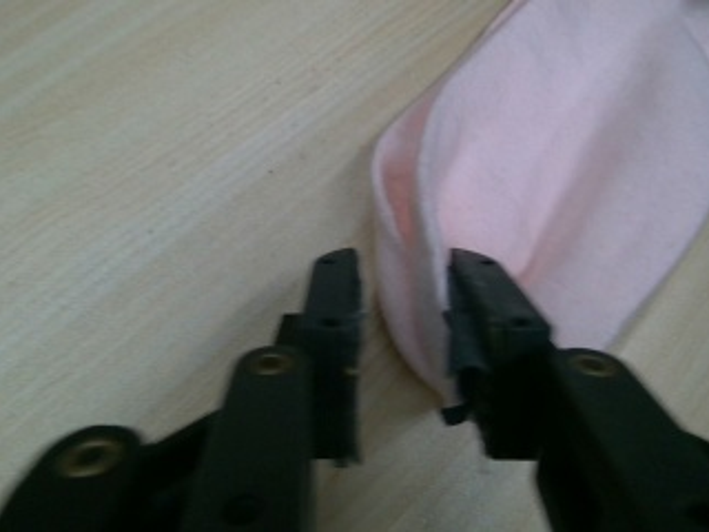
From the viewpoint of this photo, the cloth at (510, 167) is 12 cm away.
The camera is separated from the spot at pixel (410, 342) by 10 cm.
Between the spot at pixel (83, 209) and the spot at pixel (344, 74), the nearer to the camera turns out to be the spot at pixel (83, 209).
